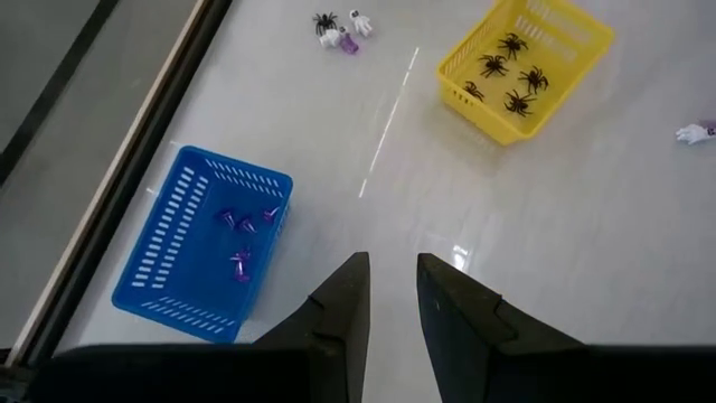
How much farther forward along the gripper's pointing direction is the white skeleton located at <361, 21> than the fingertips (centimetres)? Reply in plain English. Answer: To be level with the white skeleton located at <361, 21>, the gripper must still advance 36.6cm.
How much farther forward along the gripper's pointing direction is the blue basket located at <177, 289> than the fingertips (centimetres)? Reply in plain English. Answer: To be level with the blue basket located at <177, 289>, the gripper must still advance 20.6cm.
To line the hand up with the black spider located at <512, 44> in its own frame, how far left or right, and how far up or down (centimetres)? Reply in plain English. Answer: The in-plane displacement from the gripper axis to the black spider located at <512, 44> amounts to 16.1cm to the right and 8.8cm up.
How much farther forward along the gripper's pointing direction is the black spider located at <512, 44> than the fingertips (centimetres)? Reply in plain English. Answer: To be level with the black spider located at <512, 44>, the gripper must still advance 35.1cm.
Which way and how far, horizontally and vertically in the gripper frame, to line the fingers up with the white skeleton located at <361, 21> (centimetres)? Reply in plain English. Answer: The alignment correction needed for the white skeleton located at <361, 21> in the gripper frame is 1.1cm to the left and 11.2cm up.
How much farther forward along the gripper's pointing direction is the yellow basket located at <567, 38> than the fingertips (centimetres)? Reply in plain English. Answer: To be level with the yellow basket located at <567, 38>, the gripper must still advance 32.2cm.
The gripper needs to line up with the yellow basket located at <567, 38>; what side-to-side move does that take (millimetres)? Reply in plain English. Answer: Measured left/right from the fingertips, the yellow basket located at <567, 38> sits 208mm to the right.
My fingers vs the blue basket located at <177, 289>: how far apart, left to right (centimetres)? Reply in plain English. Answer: Laterally, the blue basket located at <177, 289> lies away from the gripper tips by 19.1cm to the left.
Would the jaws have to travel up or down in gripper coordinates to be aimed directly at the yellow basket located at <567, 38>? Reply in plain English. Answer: In the gripper's frame, the vertical direction toward the yellow basket located at <567, 38> is up.
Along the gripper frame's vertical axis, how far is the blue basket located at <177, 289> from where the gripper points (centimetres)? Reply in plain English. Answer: The gripper's vertical error to the blue basket located at <177, 289>, expressed in its own frame, is 14.2cm down.
